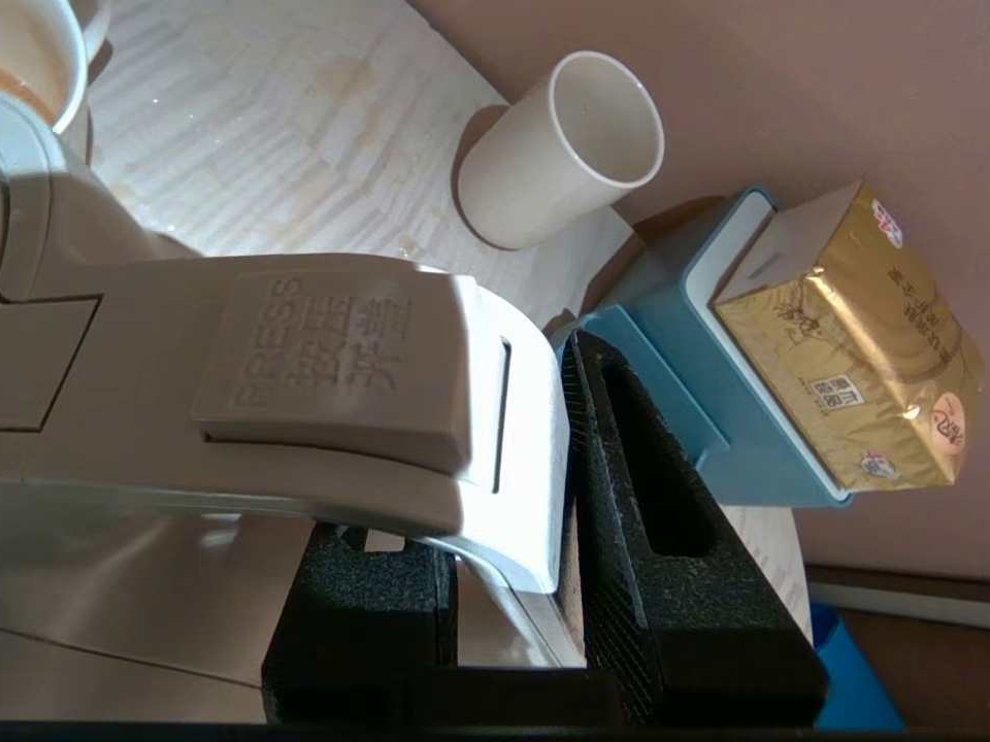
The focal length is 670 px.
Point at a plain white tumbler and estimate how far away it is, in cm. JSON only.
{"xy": [558, 148], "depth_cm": 30.8}
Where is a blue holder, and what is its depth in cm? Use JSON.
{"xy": [696, 380], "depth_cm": 37.2}
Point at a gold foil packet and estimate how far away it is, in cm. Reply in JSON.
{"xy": [852, 340], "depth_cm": 31.0}
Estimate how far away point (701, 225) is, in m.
0.395
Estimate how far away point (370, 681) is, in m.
0.067
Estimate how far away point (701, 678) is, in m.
0.064
